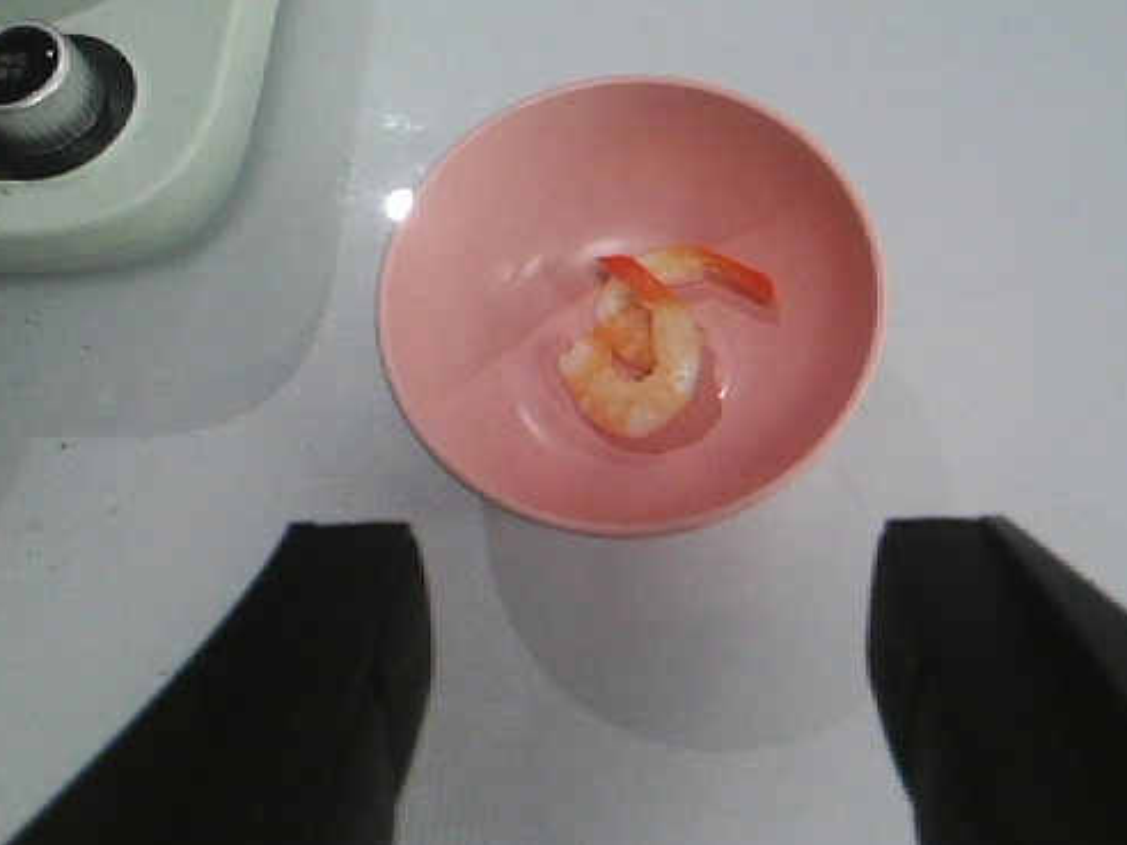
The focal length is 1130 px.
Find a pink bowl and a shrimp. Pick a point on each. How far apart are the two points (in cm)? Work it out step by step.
Pink bowl: pixel (633, 166), depth ≈ 34.2 cm
Shrimp: pixel (626, 406), depth ≈ 33.0 cm
Difference in the image plane ≈ 7.2 cm
Depth difference = 34.2 − 33.0 = 1.2 cm
Distance = √(difference in the image plane² + depth difference²) = √(7.2² + 1.2²) = 7.3 cm
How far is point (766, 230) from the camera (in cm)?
33.8
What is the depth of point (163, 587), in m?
0.332
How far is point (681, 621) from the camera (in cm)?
32.1
